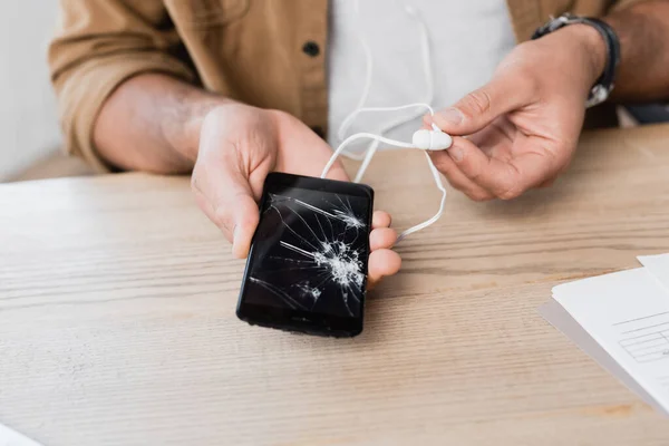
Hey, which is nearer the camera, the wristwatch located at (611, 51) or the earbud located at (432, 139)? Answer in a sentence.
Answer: The nearer to the camera, of the wristwatch located at (611, 51) and the earbud located at (432, 139), is the earbud.
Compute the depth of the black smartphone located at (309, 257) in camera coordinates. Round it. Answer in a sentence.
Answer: The z-distance from the camera to the black smartphone located at (309, 257) is 50 cm.
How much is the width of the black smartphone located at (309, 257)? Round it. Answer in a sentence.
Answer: From the image, the width of the black smartphone located at (309, 257) is estimated at 7 cm.
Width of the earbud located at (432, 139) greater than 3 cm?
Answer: nope
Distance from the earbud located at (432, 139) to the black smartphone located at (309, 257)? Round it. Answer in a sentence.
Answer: As the crow flies, the black smartphone located at (309, 257) to the earbud located at (432, 139) is 11 cm.
